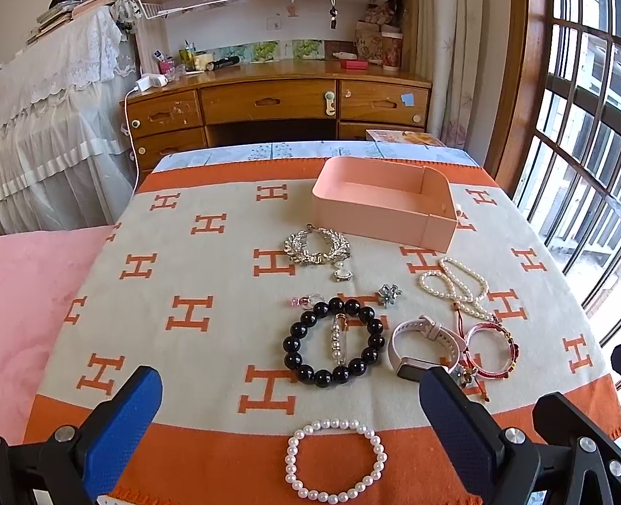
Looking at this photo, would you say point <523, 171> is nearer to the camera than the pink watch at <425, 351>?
no
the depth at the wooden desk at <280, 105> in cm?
101.3 cm
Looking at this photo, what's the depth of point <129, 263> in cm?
34.7 cm
